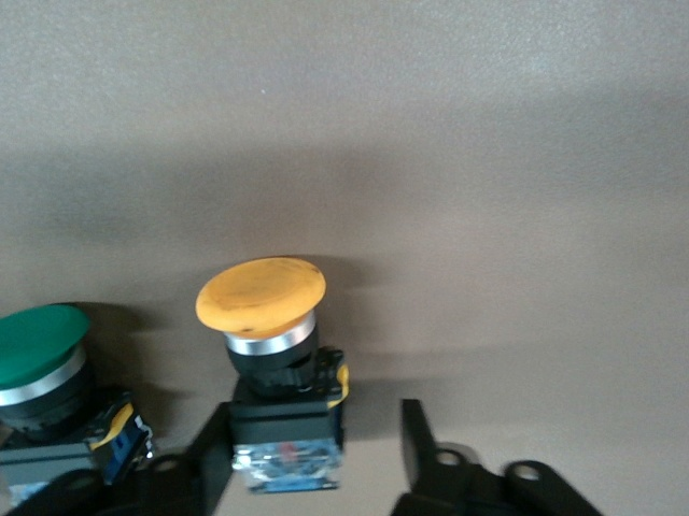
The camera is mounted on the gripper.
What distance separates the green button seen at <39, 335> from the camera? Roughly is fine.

Approx. 5 inches.

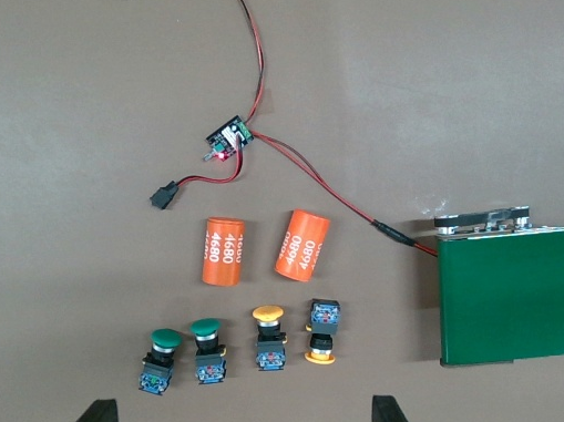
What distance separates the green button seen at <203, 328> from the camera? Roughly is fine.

Approx. 21 inches.

